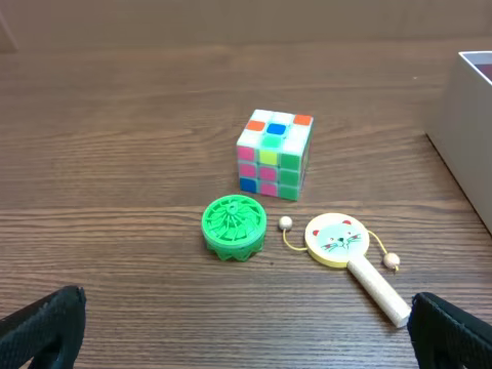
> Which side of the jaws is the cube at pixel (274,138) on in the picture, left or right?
Right
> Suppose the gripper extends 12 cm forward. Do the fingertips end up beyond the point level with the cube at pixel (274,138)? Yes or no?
No
